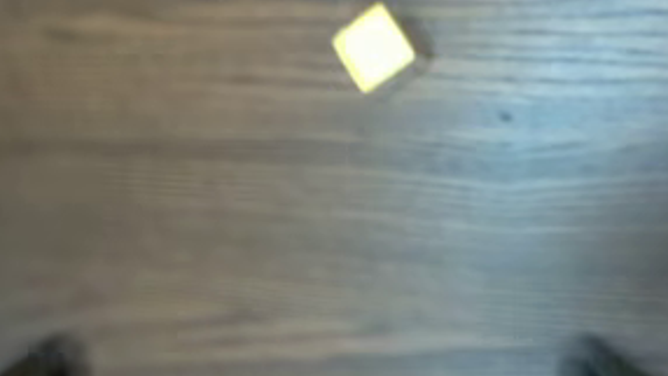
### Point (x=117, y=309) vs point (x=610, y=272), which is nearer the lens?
The closer one is point (x=610, y=272).

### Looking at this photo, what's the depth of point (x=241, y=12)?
The camera is 0.396 meters from point (x=241, y=12).

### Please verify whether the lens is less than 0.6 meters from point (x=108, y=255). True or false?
True

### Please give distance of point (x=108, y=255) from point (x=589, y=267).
It's about 0.260 meters.

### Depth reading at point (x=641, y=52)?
Close to 0.329 meters.

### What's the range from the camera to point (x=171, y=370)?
Around 0.429 meters.

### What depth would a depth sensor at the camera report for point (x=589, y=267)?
Looks like 0.345 meters.

